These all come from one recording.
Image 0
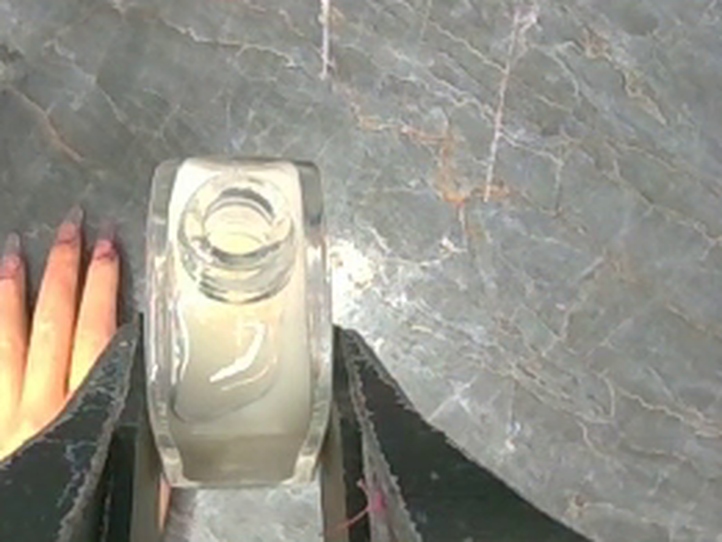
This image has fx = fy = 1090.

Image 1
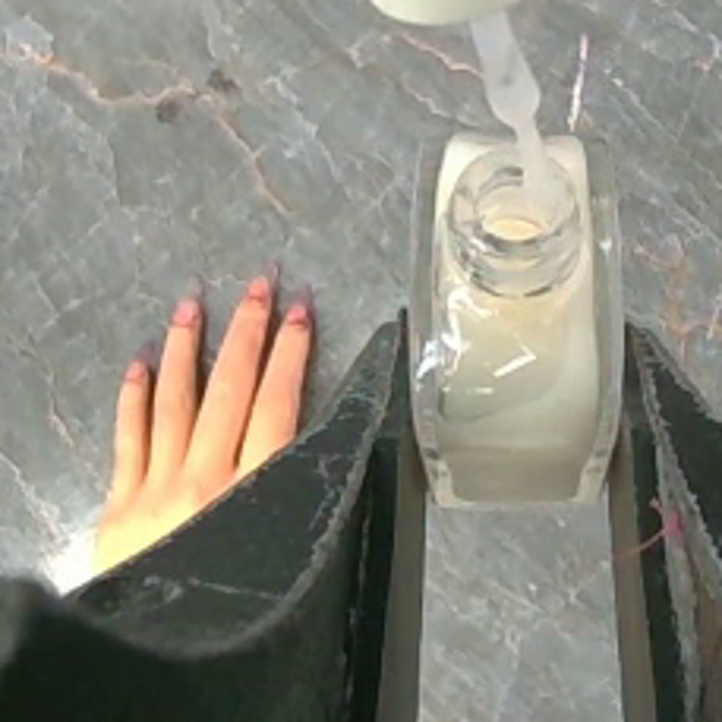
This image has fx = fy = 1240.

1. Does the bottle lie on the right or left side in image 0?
left
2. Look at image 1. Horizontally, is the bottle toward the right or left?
right
